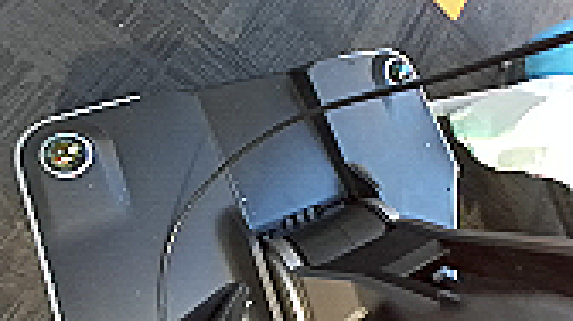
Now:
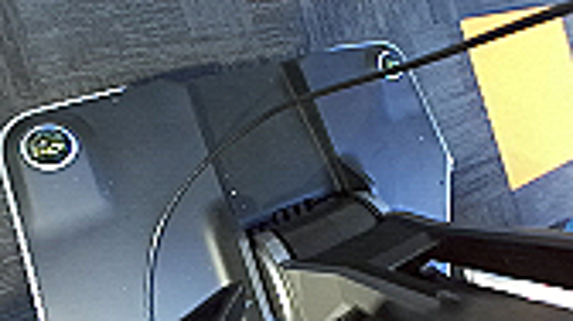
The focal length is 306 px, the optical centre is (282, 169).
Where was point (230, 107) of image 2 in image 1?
[240, 114]
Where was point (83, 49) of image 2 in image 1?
[94, 55]
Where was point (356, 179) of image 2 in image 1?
[365, 186]
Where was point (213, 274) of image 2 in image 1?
[224, 280]
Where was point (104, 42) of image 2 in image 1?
[114, 49]
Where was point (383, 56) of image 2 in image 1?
[390, 63]
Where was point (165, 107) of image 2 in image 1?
[178, 115]
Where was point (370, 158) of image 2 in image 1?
[377, 165]
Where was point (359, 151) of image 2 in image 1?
[367, 159]
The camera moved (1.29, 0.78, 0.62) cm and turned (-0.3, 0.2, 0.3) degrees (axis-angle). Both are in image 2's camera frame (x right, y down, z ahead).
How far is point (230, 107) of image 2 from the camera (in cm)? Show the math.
Match in image 1: (240, 114)
Lens distortion: small
Without the rotation = (240, 114) rotated by (0.3, -0.2, -0.3) degrees = (239, 113)
Parallax in x = 239 - 230 = 9 px, too small to triangulate
Estimated depth ≈ 48.9 cm
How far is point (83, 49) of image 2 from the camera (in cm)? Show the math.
Match in image 1: (94, 55)
Lens distortion: small
Without the rotation = (94, 55) rotated by (0.3, -0.2, -0.3) degrees = (92, 54)
Parallax in x = 92 - 83 = 9 px, too small to triangulate
Estimated depth ≈ 61.0 cm
